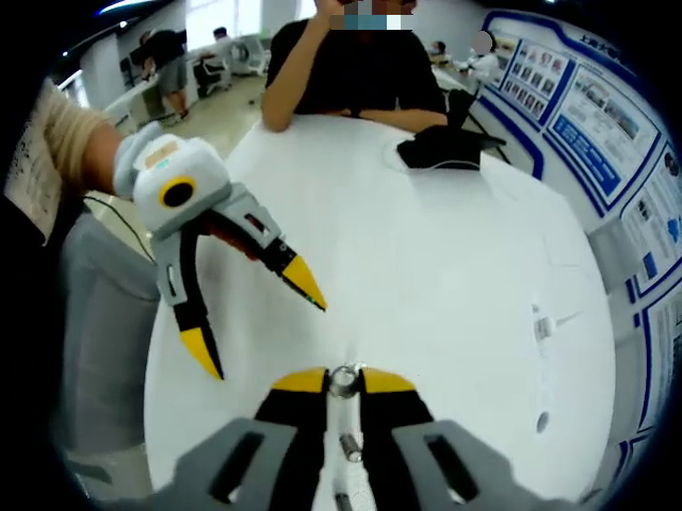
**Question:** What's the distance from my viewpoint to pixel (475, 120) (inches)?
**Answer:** 100.0 inches

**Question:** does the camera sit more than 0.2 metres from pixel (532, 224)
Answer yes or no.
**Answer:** yes

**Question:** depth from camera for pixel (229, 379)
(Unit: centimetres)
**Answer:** 19.7 centimetres

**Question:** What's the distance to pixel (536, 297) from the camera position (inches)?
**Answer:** 11.8 inches

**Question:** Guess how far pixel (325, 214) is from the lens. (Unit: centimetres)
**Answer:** 32.0 centimetres

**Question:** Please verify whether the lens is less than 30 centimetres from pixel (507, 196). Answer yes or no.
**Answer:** no

